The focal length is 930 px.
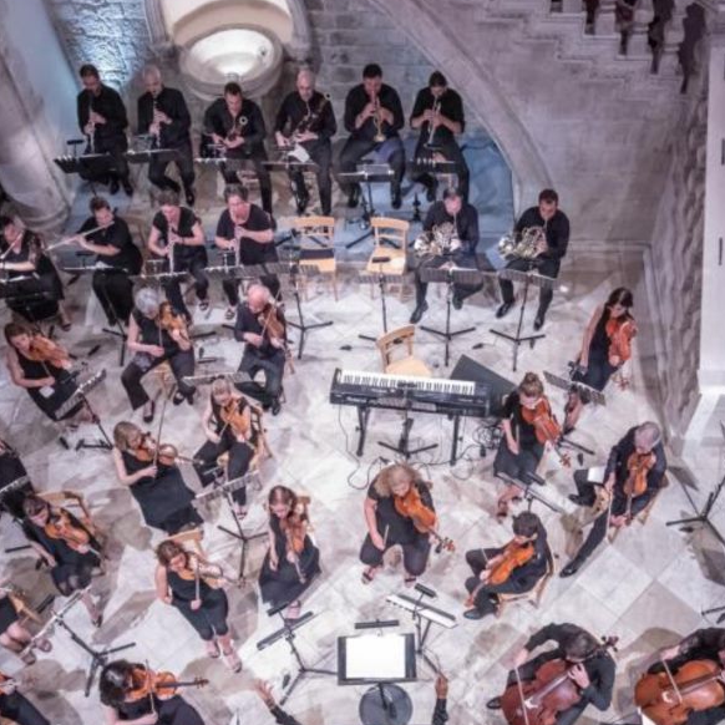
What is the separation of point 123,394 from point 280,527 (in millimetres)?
3258

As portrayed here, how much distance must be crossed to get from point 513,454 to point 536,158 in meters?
3.54

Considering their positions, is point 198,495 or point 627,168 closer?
point 198,495

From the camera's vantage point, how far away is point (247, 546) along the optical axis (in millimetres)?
8522

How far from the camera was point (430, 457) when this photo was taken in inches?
357

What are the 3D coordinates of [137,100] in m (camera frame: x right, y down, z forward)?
(-2.69, -3.13, 11.29)

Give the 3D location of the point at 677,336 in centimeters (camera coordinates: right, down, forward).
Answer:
(306, -25, 902)

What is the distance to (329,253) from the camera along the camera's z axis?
9.54 m

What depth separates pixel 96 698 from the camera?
301 inches

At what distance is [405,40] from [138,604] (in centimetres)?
706

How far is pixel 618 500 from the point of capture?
25.6 ft

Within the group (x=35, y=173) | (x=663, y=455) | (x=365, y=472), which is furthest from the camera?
(x=35, y=173)

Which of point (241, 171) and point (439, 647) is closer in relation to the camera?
point (439, 647)

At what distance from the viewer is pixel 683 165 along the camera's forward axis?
369 inches

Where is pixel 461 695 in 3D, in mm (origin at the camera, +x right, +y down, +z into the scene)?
(811, 2728, 7492)

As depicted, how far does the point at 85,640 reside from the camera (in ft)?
26.3

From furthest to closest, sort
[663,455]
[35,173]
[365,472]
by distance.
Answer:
[35,173] → [365,472] → [663,455]

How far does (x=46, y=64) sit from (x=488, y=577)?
776 cm

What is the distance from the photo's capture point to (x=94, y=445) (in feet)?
30.6

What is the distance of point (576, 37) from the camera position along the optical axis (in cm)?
896

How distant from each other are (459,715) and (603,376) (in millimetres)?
3418

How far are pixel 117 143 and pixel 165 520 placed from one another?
483 centimetres

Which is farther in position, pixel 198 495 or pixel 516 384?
pixel 516 384
